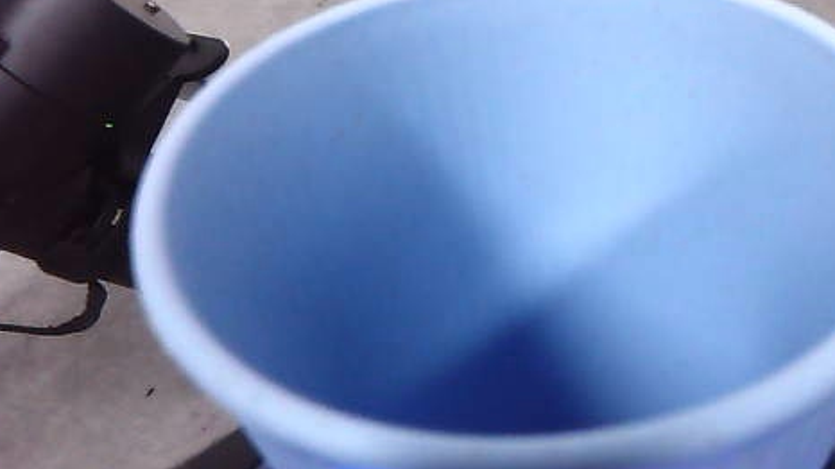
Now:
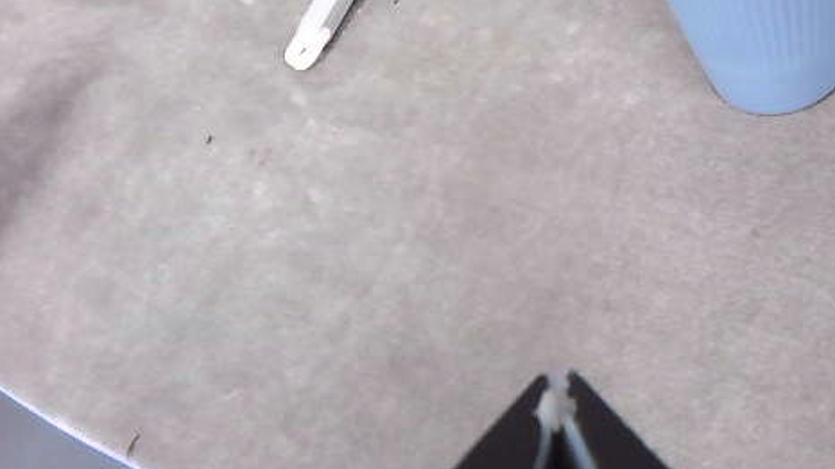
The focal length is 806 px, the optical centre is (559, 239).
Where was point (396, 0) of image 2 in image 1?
hidden
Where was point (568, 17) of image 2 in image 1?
hidden
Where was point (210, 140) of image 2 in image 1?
[152, 392]
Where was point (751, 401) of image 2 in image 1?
out of view
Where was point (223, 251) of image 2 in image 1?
out of view
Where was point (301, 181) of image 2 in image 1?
hidden
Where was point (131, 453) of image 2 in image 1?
out of view
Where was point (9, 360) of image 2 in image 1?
out of view
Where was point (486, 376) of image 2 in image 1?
out of view
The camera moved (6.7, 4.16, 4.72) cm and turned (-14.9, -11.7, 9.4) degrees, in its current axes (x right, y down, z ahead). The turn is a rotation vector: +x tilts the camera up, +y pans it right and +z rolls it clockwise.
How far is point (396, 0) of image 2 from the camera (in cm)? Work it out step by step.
Same point in image 1: hidden, so can't triangulate
Estimated depth ≈ 42.5 cm
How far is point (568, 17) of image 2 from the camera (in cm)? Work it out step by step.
Same point in image 1: hidden, so can't triangulate
Estimated depth ≈ 38.0 cm
